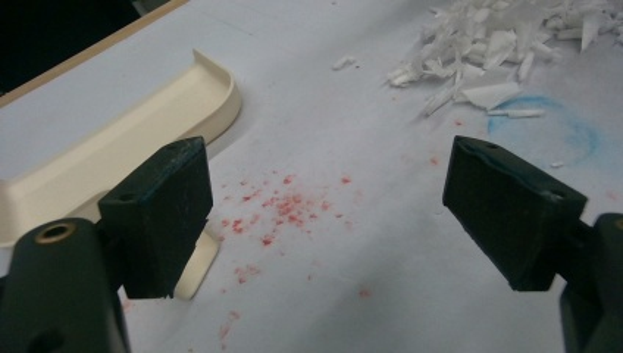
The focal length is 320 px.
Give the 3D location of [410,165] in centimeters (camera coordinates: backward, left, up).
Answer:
(-16.2, -5.1, 0.5)

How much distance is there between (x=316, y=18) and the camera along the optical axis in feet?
0.911

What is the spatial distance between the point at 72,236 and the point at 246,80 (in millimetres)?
199

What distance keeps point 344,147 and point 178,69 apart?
0.188 meters

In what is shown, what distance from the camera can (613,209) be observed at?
126mm

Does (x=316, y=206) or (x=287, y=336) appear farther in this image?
(x=316, y=206)

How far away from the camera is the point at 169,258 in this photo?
7.7cm

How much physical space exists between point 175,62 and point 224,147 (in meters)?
0.141

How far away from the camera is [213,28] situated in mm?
316

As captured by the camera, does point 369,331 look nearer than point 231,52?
Yes

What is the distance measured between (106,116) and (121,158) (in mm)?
66

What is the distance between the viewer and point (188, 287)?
0.479ft

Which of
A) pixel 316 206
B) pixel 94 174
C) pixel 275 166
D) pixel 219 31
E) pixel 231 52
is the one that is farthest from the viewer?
pixel 219 31

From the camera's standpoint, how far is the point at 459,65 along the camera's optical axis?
0.195m

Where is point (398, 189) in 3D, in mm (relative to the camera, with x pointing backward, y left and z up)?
(-155, -43, -6)

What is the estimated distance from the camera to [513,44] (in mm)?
192

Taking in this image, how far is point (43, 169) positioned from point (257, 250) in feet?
0.628

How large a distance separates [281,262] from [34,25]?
1.780m

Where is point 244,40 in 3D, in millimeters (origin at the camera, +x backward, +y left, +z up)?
(-286, 59, 122)

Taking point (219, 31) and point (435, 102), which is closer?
point (435, 102)

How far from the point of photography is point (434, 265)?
5.12 inches

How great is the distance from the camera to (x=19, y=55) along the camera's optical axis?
4.461 ft

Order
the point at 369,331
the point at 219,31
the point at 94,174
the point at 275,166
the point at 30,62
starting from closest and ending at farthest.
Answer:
the point at 369,331
the point at 275,166
the point at 94,174
the point at 219,31
the point at 30,62
